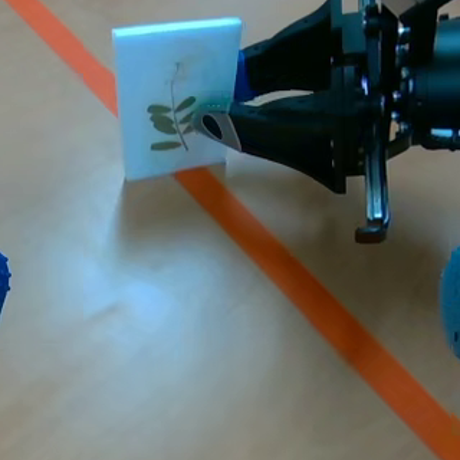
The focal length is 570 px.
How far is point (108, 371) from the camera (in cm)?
25.9
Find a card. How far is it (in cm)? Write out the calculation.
Location: (176, 101)
Edge pixels: (119, 104), (232, 94)
Size in pixels = sqrt((232 - 119)**2 + (104 - 94)**2) = 113 px
Physical size ~ 5.7 cm
Distance = focal length * physical size / size in pixels = 570 * 5.7 / 113 = 28.8 cm
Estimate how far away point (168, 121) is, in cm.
28.8
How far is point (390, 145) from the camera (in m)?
0.251
